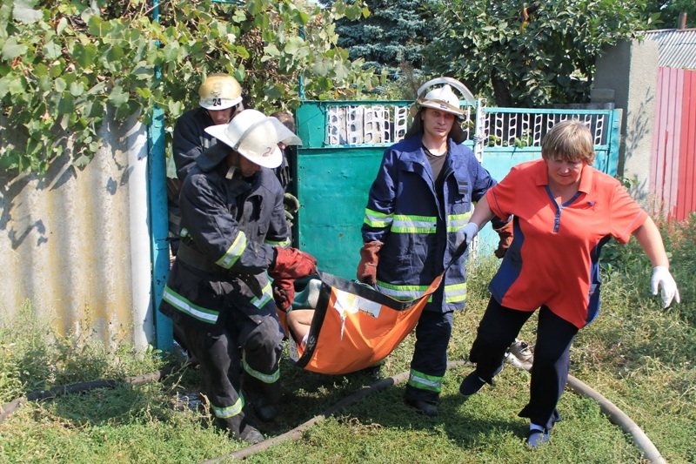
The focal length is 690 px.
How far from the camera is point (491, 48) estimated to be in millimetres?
7648

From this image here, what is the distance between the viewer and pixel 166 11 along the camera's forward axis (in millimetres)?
4797

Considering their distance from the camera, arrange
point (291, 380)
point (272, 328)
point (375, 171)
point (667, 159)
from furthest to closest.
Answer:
point (667, 159), point (375, 171), point (291, 380), point (272, 328)

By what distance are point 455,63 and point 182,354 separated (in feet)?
15.4

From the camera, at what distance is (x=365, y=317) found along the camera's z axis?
12.7ft

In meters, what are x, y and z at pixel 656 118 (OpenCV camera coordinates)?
(3.37, -1.24, 7.52)

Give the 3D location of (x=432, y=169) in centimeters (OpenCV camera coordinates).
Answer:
(51, -38, 412)

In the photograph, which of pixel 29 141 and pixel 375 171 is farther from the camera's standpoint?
pixel 375 171

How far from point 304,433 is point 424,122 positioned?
194cm

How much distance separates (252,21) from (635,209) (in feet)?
9.59

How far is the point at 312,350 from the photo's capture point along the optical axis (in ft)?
12.7

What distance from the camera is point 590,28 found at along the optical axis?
717cm

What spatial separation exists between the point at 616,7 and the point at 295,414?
17.8 feet

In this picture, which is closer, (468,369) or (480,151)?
(468,369)

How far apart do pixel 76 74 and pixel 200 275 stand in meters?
1.41

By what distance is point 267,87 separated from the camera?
16.3 ft

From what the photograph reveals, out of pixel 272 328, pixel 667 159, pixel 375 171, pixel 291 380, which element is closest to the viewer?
pixel 272 328

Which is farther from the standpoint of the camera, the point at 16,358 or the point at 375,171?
the point at 375,171

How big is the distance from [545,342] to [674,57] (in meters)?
25.3

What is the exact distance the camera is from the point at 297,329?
14.1 ft

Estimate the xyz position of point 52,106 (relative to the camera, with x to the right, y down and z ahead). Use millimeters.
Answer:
(-1650, -700, 3840)

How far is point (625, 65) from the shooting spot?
23.5 feet

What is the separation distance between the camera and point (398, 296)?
414 cm
